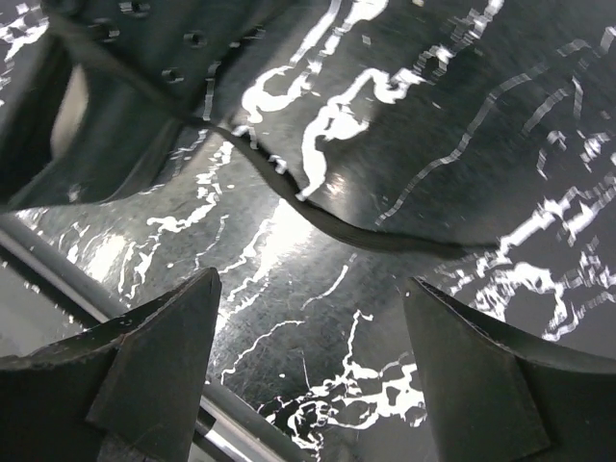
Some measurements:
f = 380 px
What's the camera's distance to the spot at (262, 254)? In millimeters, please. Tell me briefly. In camera coordinates, the spot at (262, 254) has a depth of 242 millimetres.
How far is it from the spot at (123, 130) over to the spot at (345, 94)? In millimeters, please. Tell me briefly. The distance of the spot at (123, 130) from the spot at (345, 94) is about 113 millimetres.
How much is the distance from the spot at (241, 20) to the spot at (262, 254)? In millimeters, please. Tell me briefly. The spot at (262, 254) lies at a distance from the spot at (241, 20) of about 132 millimetres.
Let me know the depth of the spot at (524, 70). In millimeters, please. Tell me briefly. The camera sees the spot at (524, 70) at a depth of 183 millimetres.
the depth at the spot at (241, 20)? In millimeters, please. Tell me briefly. The z-distance from the camera to the spot at (241, 20) is 171 millimetres.
